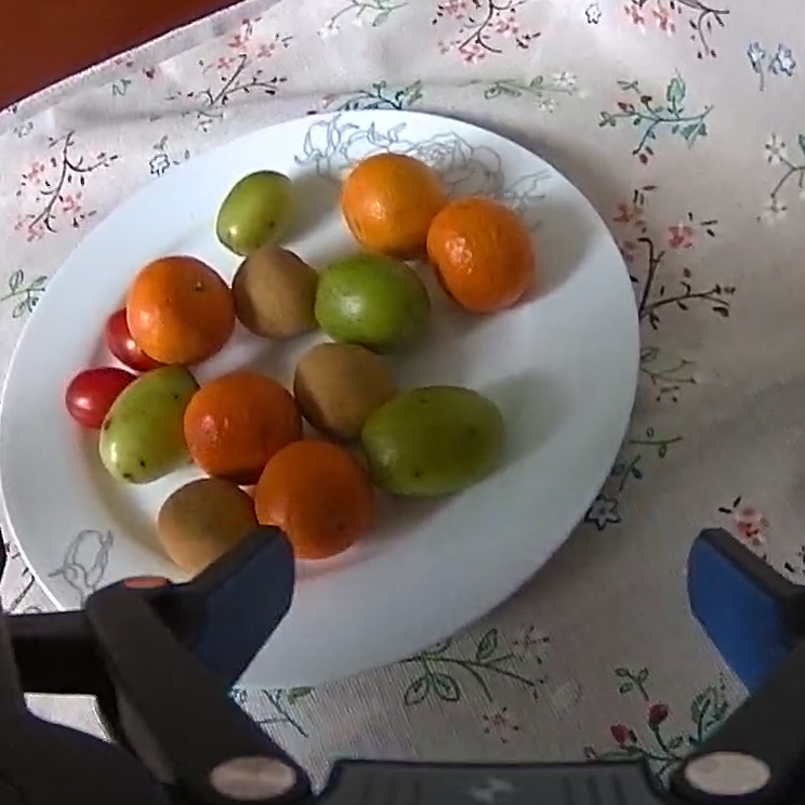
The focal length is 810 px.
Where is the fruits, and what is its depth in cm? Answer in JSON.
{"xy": [306, 361], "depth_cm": 21.3}
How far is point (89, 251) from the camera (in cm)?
26.9
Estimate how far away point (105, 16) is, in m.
0.33
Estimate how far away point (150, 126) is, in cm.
31.2
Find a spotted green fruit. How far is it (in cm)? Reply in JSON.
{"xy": [146, 424], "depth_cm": 20.8}
